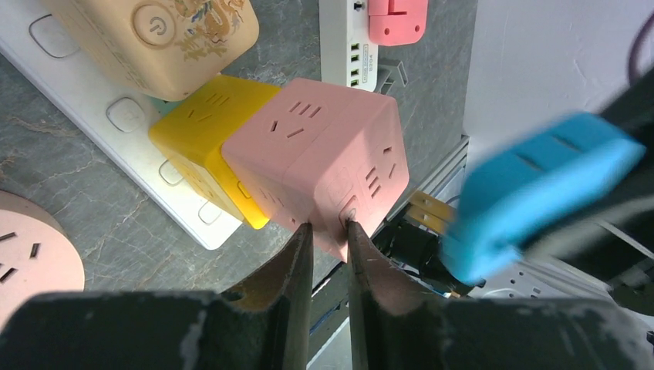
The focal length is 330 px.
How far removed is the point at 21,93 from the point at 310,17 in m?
0.204

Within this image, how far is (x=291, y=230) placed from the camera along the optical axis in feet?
0.554

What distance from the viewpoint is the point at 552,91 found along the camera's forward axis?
0.567 metres

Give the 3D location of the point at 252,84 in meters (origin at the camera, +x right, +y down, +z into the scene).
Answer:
(-0.043, -0.055, 0.179)

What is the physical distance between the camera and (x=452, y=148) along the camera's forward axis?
2.158ft

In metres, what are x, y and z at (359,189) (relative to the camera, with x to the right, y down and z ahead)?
(0.011, 0.001, 0.141)

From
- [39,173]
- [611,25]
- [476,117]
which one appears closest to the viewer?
[39,173]

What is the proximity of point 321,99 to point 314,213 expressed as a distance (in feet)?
0.175

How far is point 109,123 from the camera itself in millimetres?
166

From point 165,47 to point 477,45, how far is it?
608mm

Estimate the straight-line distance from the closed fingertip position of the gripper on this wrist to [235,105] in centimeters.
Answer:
7.9

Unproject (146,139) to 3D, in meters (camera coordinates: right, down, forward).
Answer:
(-0.102, -0.025, 0.182)

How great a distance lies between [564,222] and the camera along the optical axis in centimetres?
11.4

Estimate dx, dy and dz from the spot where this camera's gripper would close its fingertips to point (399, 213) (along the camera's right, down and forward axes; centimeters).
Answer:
(11.0, 2.7, 39.6)

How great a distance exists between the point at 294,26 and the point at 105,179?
0.179m

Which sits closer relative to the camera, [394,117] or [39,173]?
[394,117]

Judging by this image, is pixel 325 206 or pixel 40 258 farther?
pixel 40 258

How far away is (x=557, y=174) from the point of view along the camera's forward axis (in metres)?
0.091

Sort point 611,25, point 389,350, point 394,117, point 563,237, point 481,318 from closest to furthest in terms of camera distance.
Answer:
point 481,318 → point 389,350 → point 563,237 → point 394,117 → point 611,25

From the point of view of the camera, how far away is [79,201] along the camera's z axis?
19.2 cm

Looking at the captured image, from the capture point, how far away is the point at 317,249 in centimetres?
40.3

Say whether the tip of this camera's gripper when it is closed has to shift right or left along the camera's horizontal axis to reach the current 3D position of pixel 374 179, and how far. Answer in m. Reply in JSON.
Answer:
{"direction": "right", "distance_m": 0.020}

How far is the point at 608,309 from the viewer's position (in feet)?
0.112

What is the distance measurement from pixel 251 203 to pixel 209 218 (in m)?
0.072

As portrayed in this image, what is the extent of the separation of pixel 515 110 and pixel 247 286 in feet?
2.218

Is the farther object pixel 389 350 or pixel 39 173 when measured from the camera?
pixel 39 173

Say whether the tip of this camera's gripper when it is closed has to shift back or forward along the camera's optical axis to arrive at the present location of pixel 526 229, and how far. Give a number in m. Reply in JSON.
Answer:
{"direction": "back", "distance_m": 0.039}
